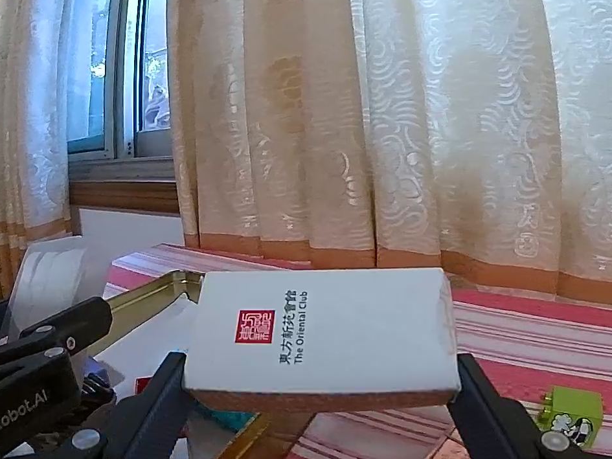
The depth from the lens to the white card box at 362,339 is 10.6 centimetres.
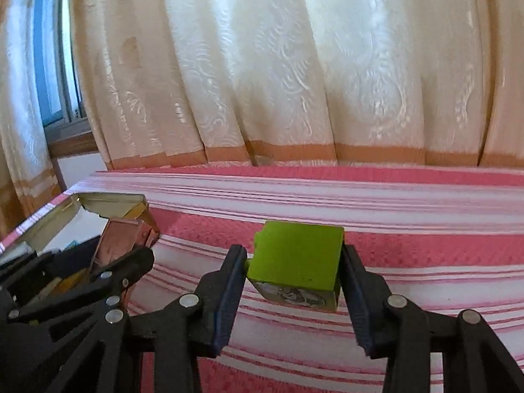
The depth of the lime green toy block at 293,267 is 10.2 centimetres.
